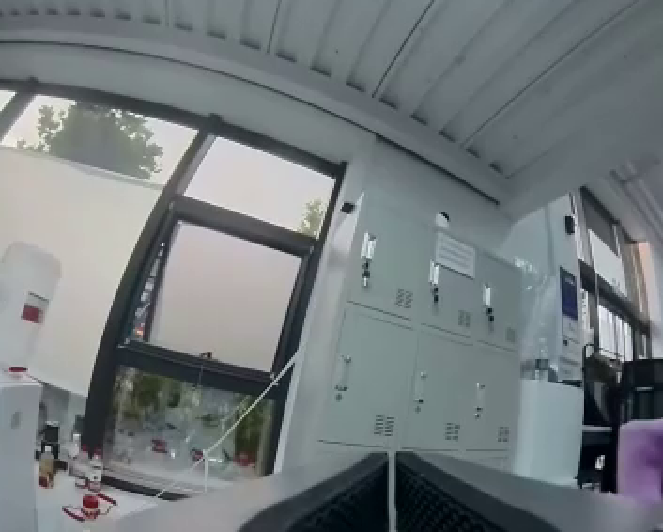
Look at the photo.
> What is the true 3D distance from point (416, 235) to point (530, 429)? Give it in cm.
Approximately 98.8 cm.
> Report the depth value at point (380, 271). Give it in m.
About 0.995 m from the camera.
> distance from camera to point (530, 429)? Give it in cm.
I'd say 90.3 cm.
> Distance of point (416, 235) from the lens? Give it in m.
Somewhere near 1.094 m.
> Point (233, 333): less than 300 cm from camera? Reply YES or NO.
YES
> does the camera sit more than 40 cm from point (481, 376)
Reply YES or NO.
YES
